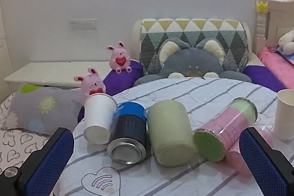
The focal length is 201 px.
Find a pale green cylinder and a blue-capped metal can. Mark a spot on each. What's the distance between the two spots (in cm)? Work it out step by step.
Pale green cylinder: pixel (172, 132), depth ≈ 29.7 cm
Blue-capped metal can: pixel (129, 132), depth ≈ 30.3 cm
Offset in the image plane ≈ 6.7 cm
Depth offset = 30.3 − 29.7 = 0.6 cm
Distance = √(offset in the image plane² + depth offset²) = √(6.7² + 0.6²) = 6.7 cm
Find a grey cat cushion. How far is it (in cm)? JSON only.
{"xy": [192, 61], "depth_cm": 103.5}
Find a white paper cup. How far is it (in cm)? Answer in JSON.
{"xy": [98, 119], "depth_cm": 34.4}
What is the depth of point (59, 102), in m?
1.032
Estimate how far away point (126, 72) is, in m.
1.030
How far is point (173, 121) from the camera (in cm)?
31.9
